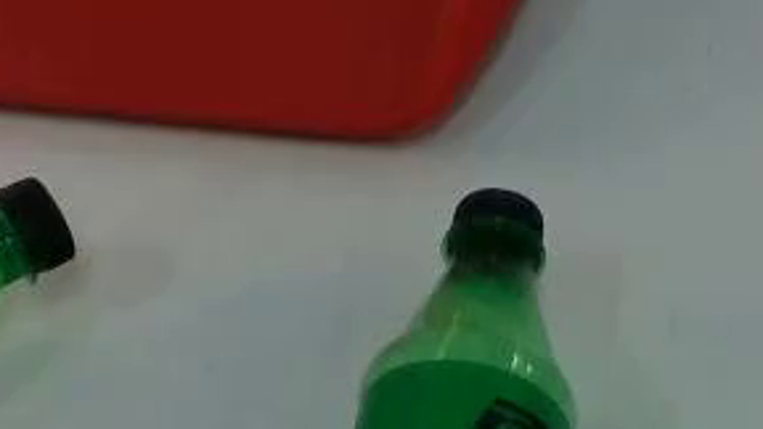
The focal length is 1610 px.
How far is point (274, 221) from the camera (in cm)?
54.6
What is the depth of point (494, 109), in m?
0.582
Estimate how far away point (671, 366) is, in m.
0.504
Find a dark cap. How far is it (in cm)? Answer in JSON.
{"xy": [27, 207], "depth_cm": 49.3}
